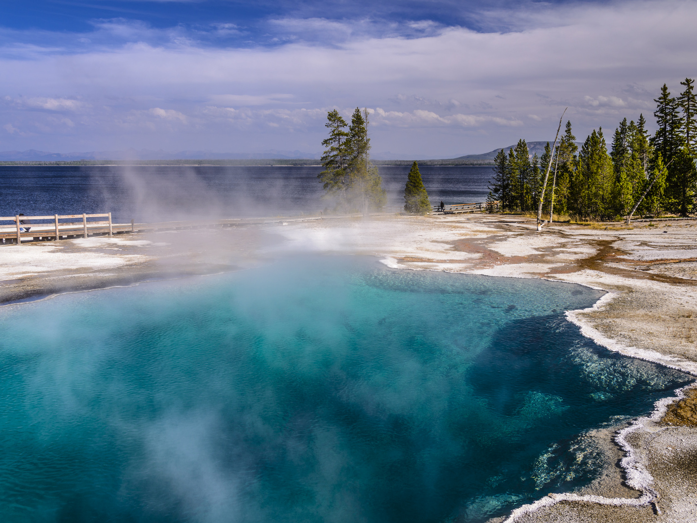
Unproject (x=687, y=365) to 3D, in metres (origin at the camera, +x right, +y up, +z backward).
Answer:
(8.09, -2.48, -11.29)

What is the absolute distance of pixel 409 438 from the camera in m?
9.38

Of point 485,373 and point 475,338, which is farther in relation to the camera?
point 475,338

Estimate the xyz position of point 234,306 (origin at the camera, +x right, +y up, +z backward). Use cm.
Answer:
(-416, -166, -1738)

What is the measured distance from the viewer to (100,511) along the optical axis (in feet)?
24.4

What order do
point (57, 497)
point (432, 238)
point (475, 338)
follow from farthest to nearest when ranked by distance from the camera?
point (432, 238) > point (475, 338) > point (57, 497)

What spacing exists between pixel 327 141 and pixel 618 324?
43.5 meters

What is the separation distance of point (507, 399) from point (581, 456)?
8.48 feet

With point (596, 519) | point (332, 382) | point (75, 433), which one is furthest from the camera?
point (332, 382)

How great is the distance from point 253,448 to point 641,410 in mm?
7799

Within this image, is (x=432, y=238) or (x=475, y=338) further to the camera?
(x=432, y=238)

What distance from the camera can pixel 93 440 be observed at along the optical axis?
927cm

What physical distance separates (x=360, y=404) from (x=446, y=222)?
34.2 metres

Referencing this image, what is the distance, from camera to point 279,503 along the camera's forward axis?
25.0 feet

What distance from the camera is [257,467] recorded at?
8.47 m

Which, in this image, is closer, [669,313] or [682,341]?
[682,341]

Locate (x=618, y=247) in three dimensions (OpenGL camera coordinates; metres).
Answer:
(15.90, 0.84, -27.82)

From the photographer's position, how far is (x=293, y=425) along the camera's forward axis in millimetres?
9798

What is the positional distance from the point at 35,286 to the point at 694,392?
2151cm

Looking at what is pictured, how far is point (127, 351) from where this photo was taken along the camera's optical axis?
13437 millimetres

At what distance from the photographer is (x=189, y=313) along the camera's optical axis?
1657 centimetres

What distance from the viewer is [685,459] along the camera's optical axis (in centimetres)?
755

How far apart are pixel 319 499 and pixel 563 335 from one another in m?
9.62
